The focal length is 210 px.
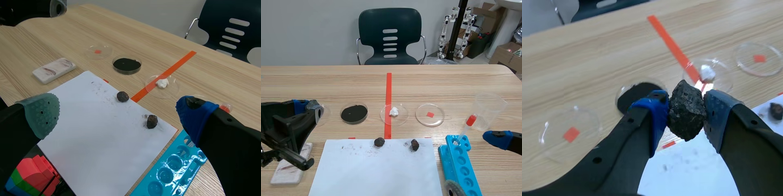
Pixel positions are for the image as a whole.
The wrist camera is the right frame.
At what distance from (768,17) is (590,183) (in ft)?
1.799

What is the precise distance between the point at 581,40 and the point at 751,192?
46.3 centimetres

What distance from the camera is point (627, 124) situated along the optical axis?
0.328 feet

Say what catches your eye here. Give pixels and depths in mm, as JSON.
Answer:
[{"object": "white paper sheet", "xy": [708, 192], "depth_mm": 261}, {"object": "mineral", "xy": [686, 122], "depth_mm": 124}, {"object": "red square", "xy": [570, 135], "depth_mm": 329}]

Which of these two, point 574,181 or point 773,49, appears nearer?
point 574,181

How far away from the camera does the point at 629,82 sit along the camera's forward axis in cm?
38.3

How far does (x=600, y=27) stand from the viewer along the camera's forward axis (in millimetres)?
493

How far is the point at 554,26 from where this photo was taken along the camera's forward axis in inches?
41.14

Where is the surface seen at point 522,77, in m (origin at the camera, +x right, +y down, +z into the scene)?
(-0.248, -0.040, 0.413)

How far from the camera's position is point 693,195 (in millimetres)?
260

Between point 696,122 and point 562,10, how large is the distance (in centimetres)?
111.9

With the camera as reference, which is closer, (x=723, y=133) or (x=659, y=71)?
(x=723, y=133)

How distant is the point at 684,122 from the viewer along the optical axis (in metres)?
0.124

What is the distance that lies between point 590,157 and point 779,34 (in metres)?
0.496

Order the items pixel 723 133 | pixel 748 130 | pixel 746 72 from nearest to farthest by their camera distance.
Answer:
pixel 748 130
pixel 723 133
pixel 746 72

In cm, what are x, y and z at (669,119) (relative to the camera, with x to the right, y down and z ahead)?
(1.1, 1.4, 13.2)

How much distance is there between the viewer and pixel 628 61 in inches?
16.47

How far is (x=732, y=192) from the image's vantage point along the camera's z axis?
0.846 feet
